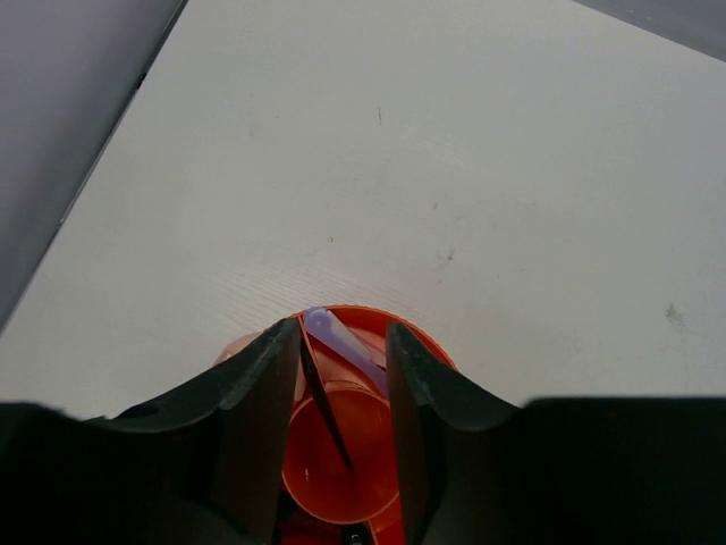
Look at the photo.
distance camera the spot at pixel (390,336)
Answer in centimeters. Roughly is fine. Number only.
13
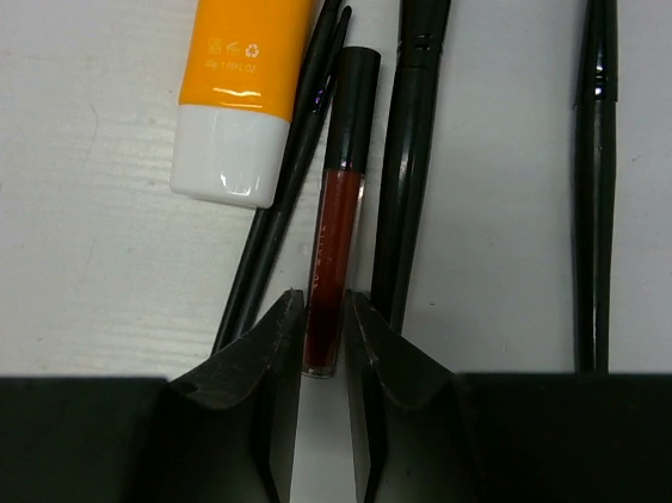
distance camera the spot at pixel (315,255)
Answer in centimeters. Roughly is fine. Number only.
15
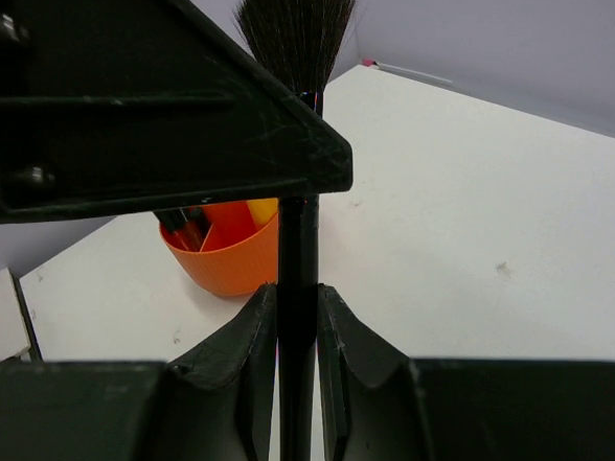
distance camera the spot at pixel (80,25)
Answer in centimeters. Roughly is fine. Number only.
9
